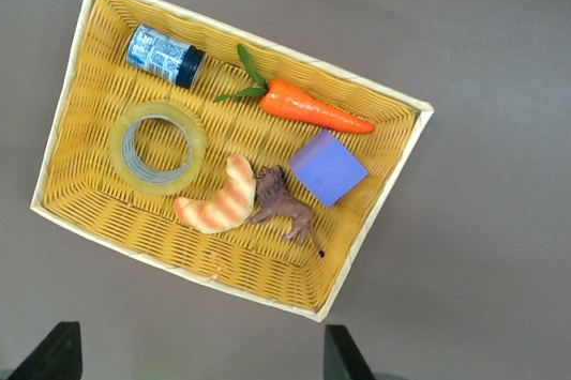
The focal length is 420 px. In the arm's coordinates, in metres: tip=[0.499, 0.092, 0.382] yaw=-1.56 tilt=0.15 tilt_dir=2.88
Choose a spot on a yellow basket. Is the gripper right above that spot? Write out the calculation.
Yellow basket: pixel (65, 139)
Going straight down, the gripper lands at: (233, 156)
Gap right in the image ≈ -0.198 m
Gap up in the image ≈ 0.027 m
Image right, in the arm's axes = (cos(yaw), sin(yaw)) = (cos(-1.56), sin(-1.56)) = (0.011, -1.000)
Image up, in the arm's axes = (-sin(yaw), cos(yaw)) = (1.000, 0.011)
Move = gap right · image right + gap up · image up = -0.198 · (0.011, -1.000) + 0.027 · (1.000, 0.011) = (0.025, 0.198) m
Goal = tip + move = (0.499, 0.092) + (0.025, 0.198) = (0.524, 0.290) m
Length of the move = √(0.025² + 0.198²) = 0.200 m
Lined up (within 0.02 m)? 0.200 ≥ 0.02, so no
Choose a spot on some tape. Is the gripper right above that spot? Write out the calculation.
Tape: pixel (156, 148)
Going straight down, the gripper lands at: (233, 156)
Gap right in the image ≈ -0.100 m
Gap up in the image ≈ 0.008 m
Image right, in the arm's axes = (cos(yaw), sin(yaw)) = (cos(-1.56), sin(-1.56)) = (0.011, -1.000)
Image up, in the arm's axes = (-sin(yaw), cos(yaw)) = (1.000, 0.011)
Move = gap right · image right + gap up · image up = -0.100 · (0.011, -1.000) + 0.008 · (1.000, 0.011) = (0.007, 0.100) m
Goal = tip + move = (0.499, 0.092) + (0.007, 0.100) = (0.506, 0.192) m
Length of the move = √(0.007² + 0.100²) = 0.100 m
Lined up (within 0.02 m)? 0.100 ≥ 0.02, so no
